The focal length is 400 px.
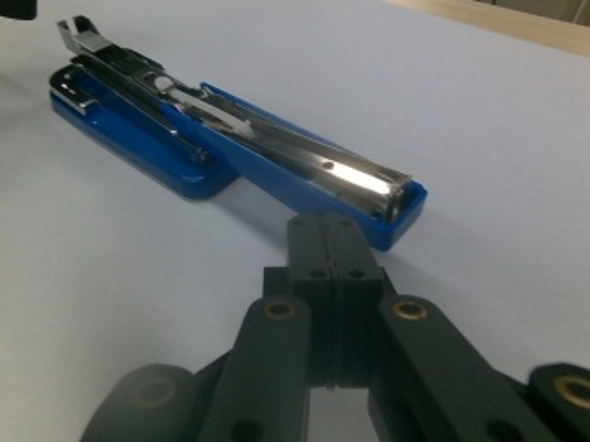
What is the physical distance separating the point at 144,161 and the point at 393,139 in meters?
0.121

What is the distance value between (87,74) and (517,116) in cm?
22.8

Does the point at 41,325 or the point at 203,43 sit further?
the point at 203,43

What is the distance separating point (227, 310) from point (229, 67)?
172 millimetres

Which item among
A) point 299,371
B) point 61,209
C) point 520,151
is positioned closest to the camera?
point 299,371

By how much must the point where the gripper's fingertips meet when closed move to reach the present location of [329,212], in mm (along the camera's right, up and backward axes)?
(5, 9, -14)

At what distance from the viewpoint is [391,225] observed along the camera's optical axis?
12.2 cm

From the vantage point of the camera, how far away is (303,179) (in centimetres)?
13.7

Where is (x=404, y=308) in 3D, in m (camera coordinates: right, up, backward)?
(0.019, -0.015, -0.069)

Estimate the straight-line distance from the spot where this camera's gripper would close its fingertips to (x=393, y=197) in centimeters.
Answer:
2.9

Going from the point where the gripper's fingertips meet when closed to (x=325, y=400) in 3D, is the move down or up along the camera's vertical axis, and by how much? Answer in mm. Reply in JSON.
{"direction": "down", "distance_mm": 48}

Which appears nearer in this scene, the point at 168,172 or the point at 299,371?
the point at 299,371

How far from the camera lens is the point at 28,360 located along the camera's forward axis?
0.129 meters

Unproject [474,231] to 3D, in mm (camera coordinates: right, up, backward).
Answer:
(72, -4, -163)

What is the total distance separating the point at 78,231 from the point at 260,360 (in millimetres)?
141

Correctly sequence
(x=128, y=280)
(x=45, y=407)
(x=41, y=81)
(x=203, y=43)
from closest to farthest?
(x=45, y=407), (x=128, y=280), (x=41, y=81), (x=203, y=43)

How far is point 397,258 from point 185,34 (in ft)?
0.756

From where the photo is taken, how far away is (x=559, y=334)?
0.134 m

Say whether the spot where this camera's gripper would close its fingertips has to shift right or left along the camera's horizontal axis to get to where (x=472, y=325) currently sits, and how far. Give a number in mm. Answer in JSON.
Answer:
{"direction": "right", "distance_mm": 54}

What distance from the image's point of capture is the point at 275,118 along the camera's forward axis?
0.159 meters

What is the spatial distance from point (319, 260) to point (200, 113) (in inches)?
4.30

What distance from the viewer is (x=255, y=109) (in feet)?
0.539

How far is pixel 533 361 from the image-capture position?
0.418 feet

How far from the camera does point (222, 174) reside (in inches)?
6.89

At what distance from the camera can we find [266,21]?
0.968ft

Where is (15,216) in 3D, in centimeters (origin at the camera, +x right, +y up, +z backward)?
(-12.3, 0.2, -17.1)

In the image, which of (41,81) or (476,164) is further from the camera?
(41,81)
